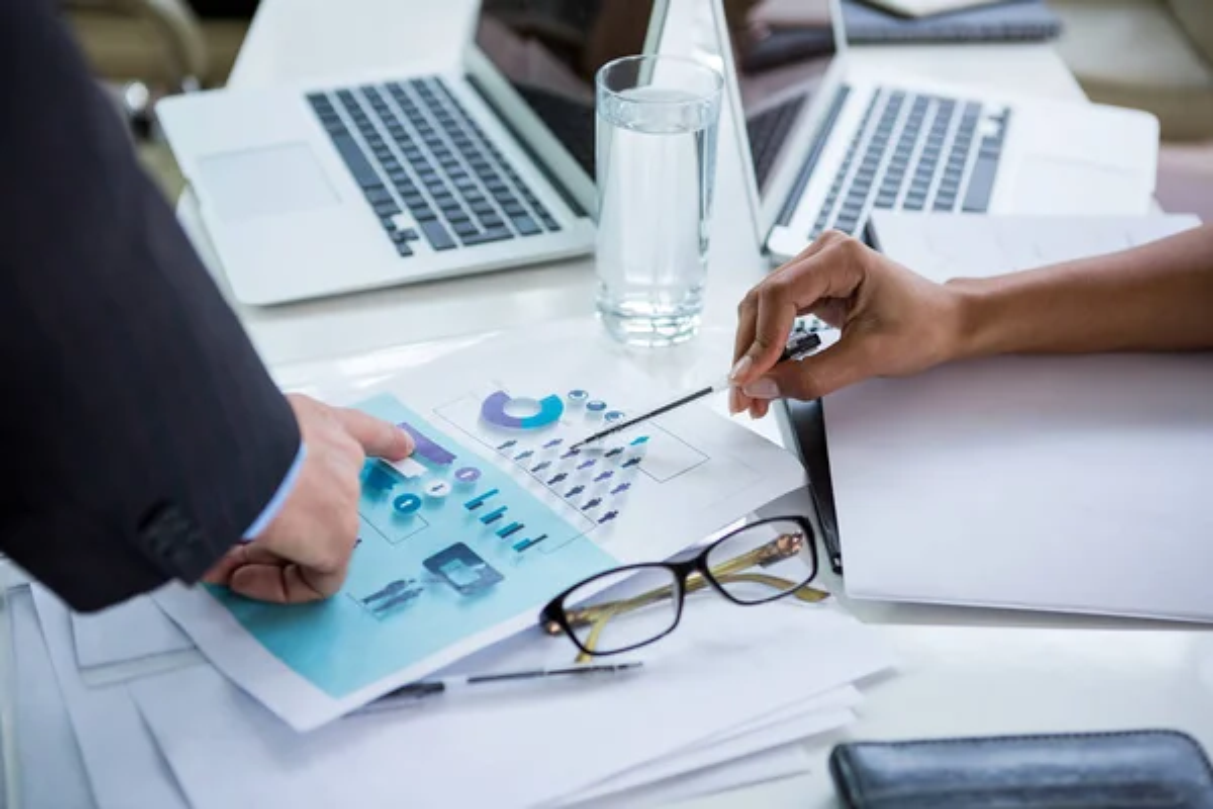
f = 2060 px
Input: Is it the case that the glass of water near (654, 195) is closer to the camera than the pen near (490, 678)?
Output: nope
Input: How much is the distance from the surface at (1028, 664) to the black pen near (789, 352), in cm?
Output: approx. 20.5 centimeters
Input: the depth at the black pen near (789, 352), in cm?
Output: approx. 100.6 centimeters
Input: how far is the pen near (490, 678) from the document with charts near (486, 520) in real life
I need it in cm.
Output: approx. 9.1 centimeters
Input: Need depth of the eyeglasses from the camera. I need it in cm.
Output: approx. 89.5 centimeters
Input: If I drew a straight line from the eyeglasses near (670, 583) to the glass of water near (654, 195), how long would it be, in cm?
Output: approx. 24.6 centimeters
